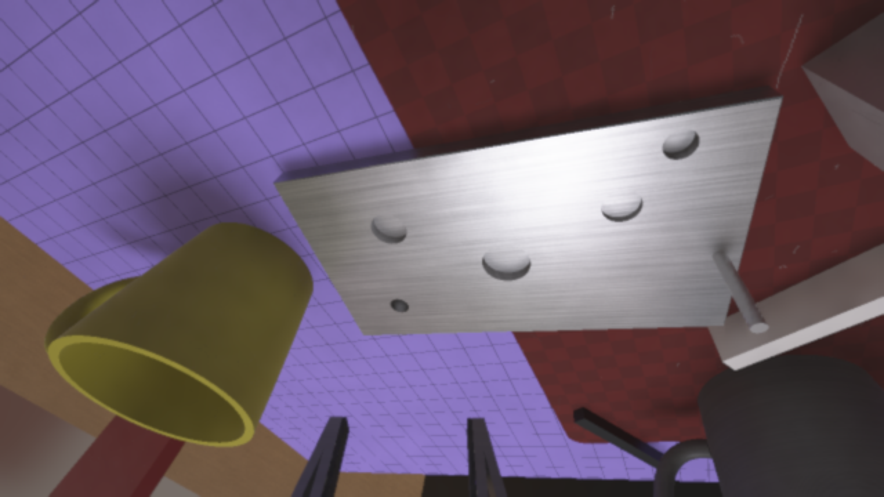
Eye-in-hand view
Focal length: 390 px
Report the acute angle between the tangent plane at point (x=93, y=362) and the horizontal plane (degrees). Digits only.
86
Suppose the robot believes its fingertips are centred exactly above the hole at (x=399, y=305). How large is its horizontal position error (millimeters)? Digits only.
55
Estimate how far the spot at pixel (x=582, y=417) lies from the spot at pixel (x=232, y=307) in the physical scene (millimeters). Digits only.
213
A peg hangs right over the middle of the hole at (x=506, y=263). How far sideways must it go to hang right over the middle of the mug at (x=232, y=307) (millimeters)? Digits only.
143
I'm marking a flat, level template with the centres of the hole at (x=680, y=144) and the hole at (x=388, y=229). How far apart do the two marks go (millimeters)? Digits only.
114
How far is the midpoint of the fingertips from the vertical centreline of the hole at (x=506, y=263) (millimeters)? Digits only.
26
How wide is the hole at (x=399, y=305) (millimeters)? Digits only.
10
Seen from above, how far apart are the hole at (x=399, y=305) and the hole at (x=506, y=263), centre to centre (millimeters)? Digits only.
64
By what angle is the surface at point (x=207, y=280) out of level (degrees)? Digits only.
84
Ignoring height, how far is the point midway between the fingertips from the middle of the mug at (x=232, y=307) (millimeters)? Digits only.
123
